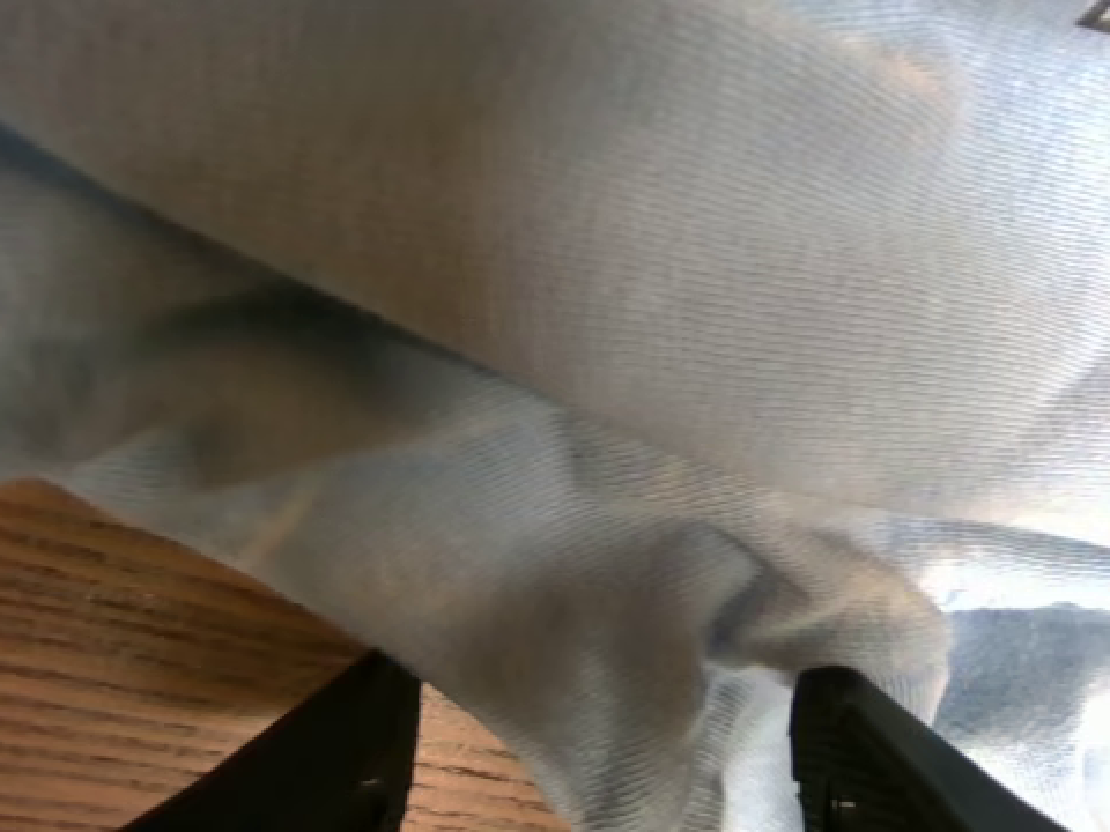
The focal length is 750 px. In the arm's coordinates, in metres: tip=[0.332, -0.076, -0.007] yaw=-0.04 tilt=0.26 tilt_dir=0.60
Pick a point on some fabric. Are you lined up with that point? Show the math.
Fabric: pixel (697, 345)
Where the gripper would land: (603, 683)
Gap right in the image ≈ 0.008 m
Gap up in the image ≈ 0.045 m
Image right, in the arm's axes = (cos(yaw), sin(yaw)) = (cos(-0.04), sin(-0.04)) = (0.999, -0.040)
Image up, in the arm's axes = (-sin(yaw), cos(yaw)) = (0.040, 0.999)
Move = gap right × image right + gap up × image up = 0.008 × (0.999, -0.040) + 0.045 × (0.040, 0.999) = (0.010, 0.045) m
Target = tip + move = (0.332, -0.076) + (0.010, 0.045) = (0.342, -0.031) m
Distance to move = √(0.010² + 0.045²) = 0.046 m
Lined up (within 0.02 m)? 0.046 ≥ 0.02, so no
